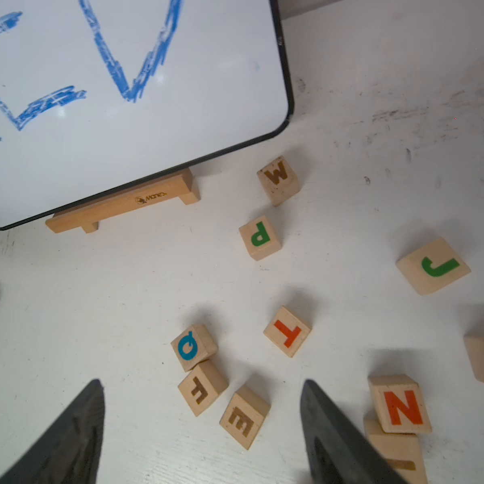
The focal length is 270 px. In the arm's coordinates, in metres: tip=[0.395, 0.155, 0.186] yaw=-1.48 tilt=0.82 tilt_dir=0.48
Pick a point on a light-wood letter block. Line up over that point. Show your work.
Light-wood letter block: at (398, 399)
Where the gripper would land: (276, 351)
Gap right in the image ≈ 0.086 m
Gap up in the image ≈ -0.025 m
Image right, in the arm's axes = (cos(yaw), sin(yaw)) = (cos(-1.48), sin(-1.48)) = (0.091, -0.996)
Image up, in the arm's axes = (-sin(yaw), cos(yaw)) = (0.996, 0.091)
Move = gap right × image right + gap up × image up = 0.086 × (0.091, -0.996) + (-0.025) × (0.996, 0.091) = (-0.017, -0.088) m
New position = tip + move = (0.395, 0.155) + (-0.017, -0.088) = (0.378, 0.067) m
Distance to move = √((-0.017)² + (-0.088)²) = 0.090 m
Lined up already (within 0.02 m)? 0.090 ≥ 0.02, so no
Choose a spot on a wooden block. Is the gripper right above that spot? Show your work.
Wooden block: at (432, 266)
Where the gripper would land: (276, 351)
Gap right in the image ≈ 0.121 m
Gap up in the image ≈ 0.061 m
Image right, in the arm's axes = (cos(yaw), sin(yaw)) = (cos(-1.48), sin(-1.48)) = (0.091, -0.996)
Image up, in the arm's axes = (-sin(yaw), cos(yaw)) = (0.996, 0.091)
Move = gap right × image right + gap up × image up = 0.121 × (0.091, -0.996) + 0.061 × (0.996, 0.091) = (0.072, -0.115) m
New position = tip + move = (0.395, 0.155) + (0.072, -0.115) = (0.467, 0.040) m
Distance to move = √(0.072² + (-0.115)²) = 0.136 m
Lined up (within 0.02 m)? 0.136 ≥ 0.02, so no
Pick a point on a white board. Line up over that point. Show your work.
White board: at (37, 105)
Where the gripper would land: (276, 351)
Gap right in the image ≈ -0.177 m
Gap up in the image ≈ 0.198 m
Image right, in the arm's axes = (cos(yaw), sin(yaw)) = (cos(-1.48), sin(-1.48)) = (0.091, -0.996)
Image up, in the arm's axes = (-sin(yaw), cos(yaw)) = (0.996, 0.091)
Move = gap right × image right + gap up × image up = -0.177 × (0.091, -0.996) + 0.198 × (0.996, 0.091) = (0.181, 0.194) m
New position = tip + move = (0.395, 0.155) + (0.181, 0.194) = (0.576, 0.349) m
Distance to move = √(0.181² + 0.194²) = 0.265 m
Lined up already (within 0.02 m)? 0.265 ≥ 0.02, so no
